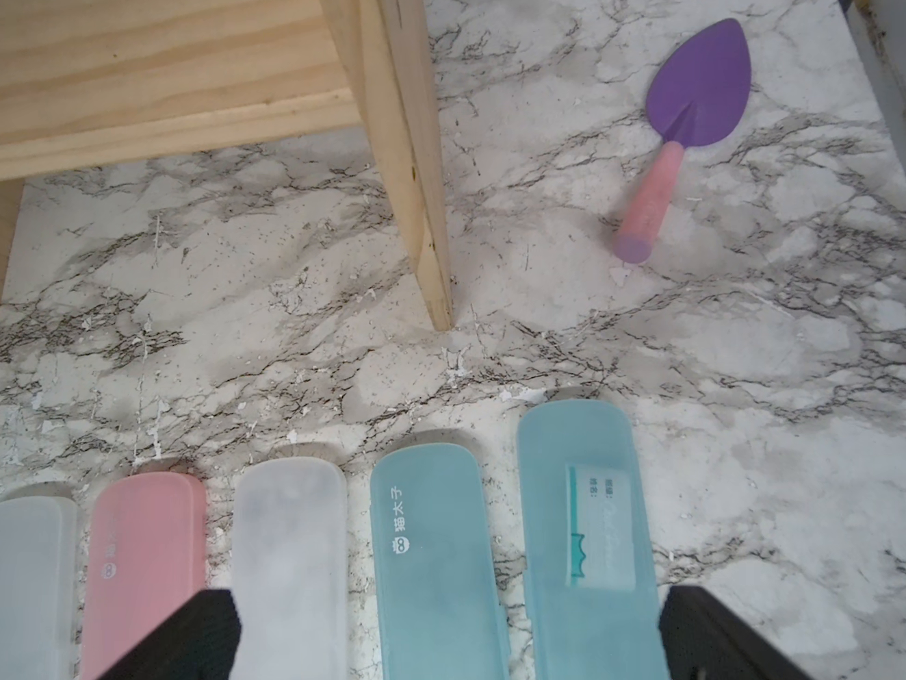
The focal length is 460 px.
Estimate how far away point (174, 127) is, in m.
0.147
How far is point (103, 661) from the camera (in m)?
0.309
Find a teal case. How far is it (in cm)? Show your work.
Position in the image: (439, 604)
Edges: (379, 615), (500, 605)
Apparent span = √((500 - 379)² + (615 - 605)²) = 121 px
Real span ≈ 7.7 cm
Depth = focal length · real span / apparent span = 460 · 7.7 / 121 = 29.3 cm
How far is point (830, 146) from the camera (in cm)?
34.7
